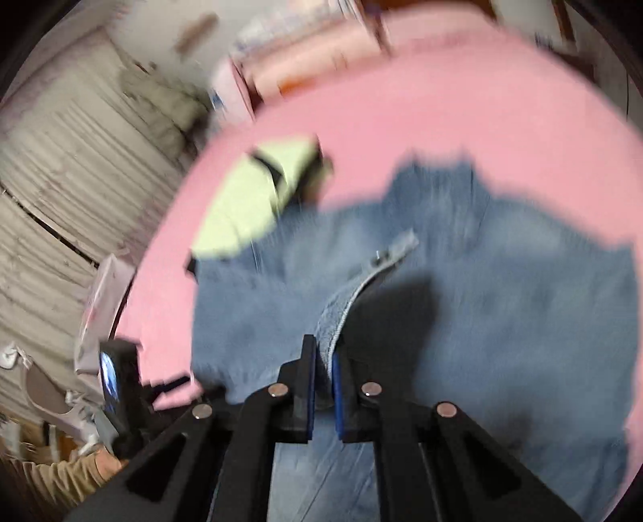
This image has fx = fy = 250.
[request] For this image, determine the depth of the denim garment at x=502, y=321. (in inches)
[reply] I'd estimate 7.4 in.
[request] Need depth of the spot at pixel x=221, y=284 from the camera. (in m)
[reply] The depth is 0.381 m.
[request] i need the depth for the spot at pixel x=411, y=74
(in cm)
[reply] 53.6 cm from the camera.
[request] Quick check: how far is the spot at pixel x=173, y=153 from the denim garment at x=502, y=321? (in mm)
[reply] I'd say 2036 mm.
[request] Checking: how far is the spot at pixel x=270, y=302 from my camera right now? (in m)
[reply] About 0.335 m from the camera.
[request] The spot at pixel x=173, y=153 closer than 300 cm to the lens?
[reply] Yep.
